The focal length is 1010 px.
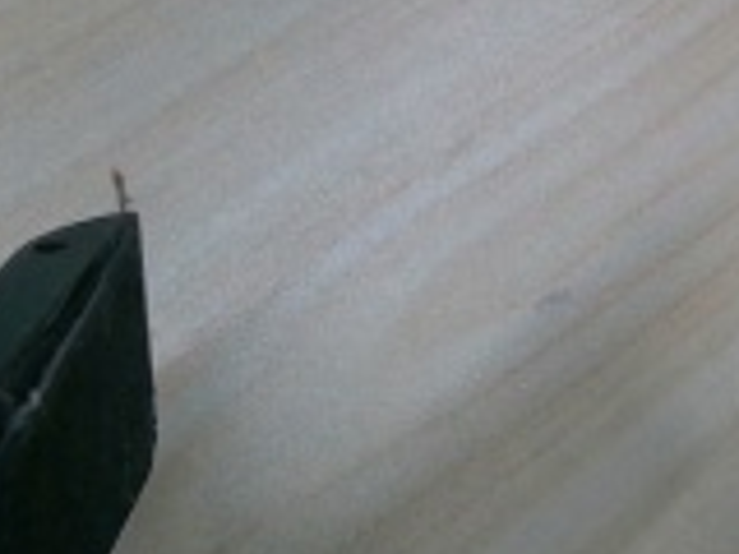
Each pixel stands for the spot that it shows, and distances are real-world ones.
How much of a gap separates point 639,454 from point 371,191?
0.04 m

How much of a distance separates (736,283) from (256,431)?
62 mm

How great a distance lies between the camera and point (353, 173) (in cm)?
12.8

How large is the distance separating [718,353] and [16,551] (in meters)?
0.09

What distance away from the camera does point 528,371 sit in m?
0.12

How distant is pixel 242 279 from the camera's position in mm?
122

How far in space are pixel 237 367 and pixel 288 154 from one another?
0.03m

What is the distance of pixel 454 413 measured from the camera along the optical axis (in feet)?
0.39

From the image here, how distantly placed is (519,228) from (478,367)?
0.063ft

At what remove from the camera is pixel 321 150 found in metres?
0.13

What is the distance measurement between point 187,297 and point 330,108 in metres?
0.03

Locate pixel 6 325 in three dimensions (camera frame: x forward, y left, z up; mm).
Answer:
(72, 26, -3)

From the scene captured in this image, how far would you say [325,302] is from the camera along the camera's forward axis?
122mm

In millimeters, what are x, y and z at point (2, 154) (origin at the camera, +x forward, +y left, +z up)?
(126, 46, 15)

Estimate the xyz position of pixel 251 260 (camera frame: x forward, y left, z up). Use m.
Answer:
(0.123, 0.014, 0.002)

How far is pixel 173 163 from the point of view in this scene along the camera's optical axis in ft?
0.42

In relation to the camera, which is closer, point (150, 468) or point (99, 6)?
point (150, 468)

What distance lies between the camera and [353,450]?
116 mm

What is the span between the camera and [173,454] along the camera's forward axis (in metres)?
0.12

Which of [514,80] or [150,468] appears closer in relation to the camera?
[150,468]
